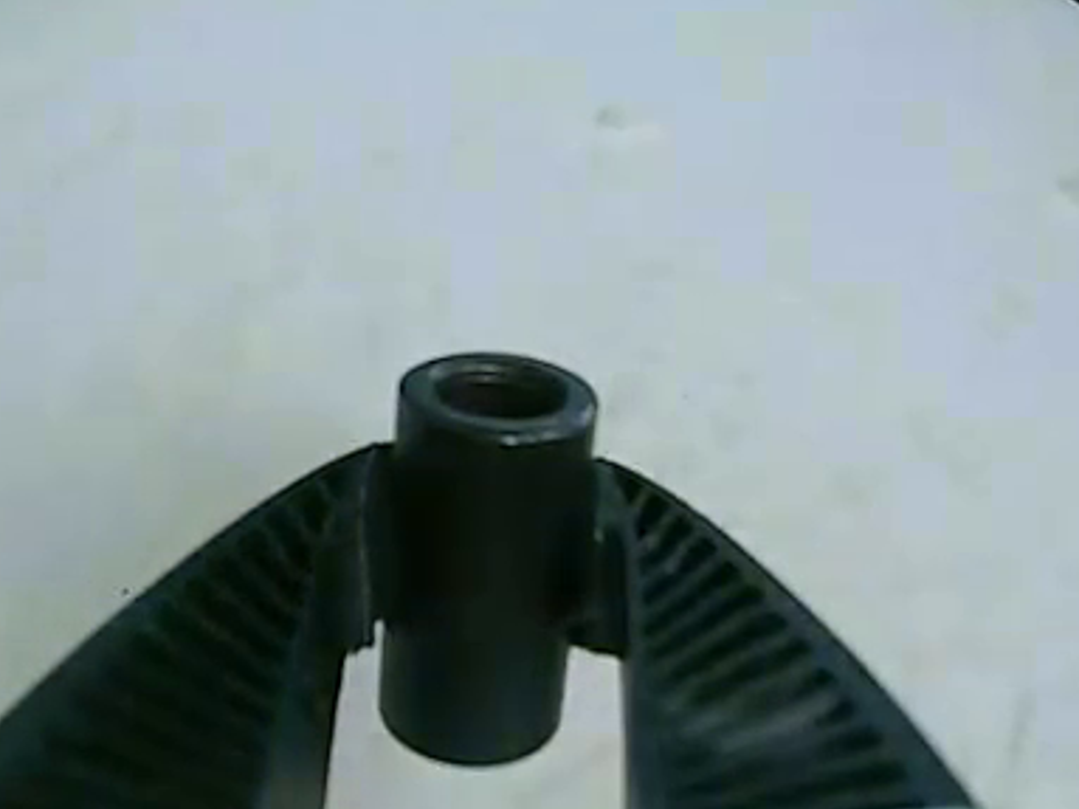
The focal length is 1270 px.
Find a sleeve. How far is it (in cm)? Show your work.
Location: (491, 567)
Edge pixels: (452, 762), (506, 354)
Size in the image = sqrt((506 - 452)**2 + (762 - 354)**2) = 412 px
Real size ~ 4.3 cm
Depth = focal length * real size / size in the image = 1270 * 4.3 / 412 = 13.3 cm
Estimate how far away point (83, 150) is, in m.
0.30
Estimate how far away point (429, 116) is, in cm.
33.3
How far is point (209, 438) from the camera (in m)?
0.25
